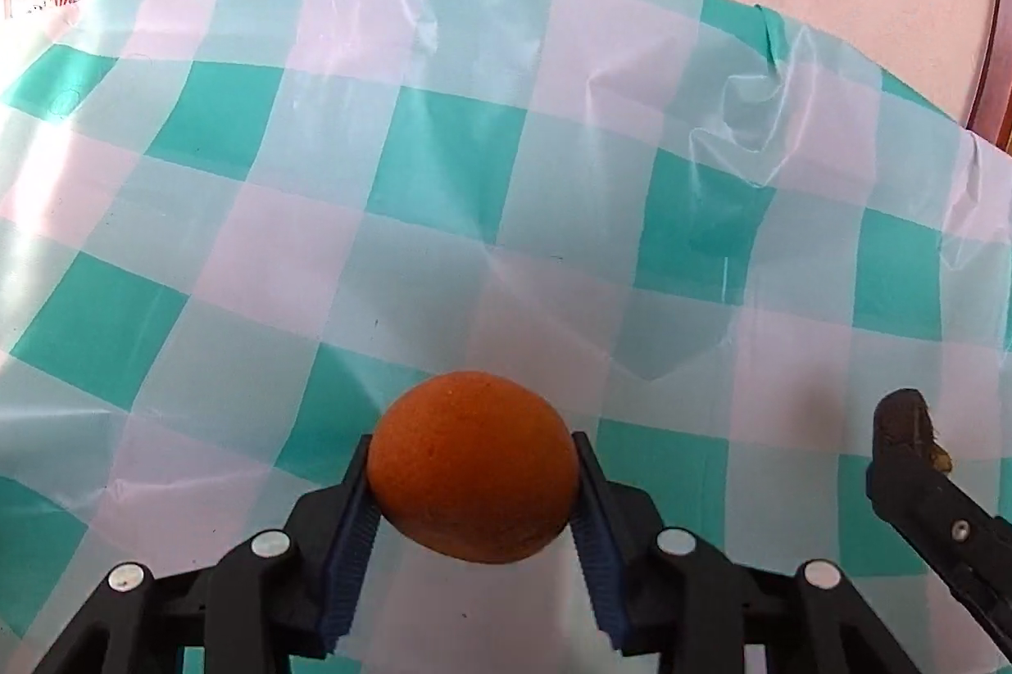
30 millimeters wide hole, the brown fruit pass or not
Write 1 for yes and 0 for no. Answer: 0
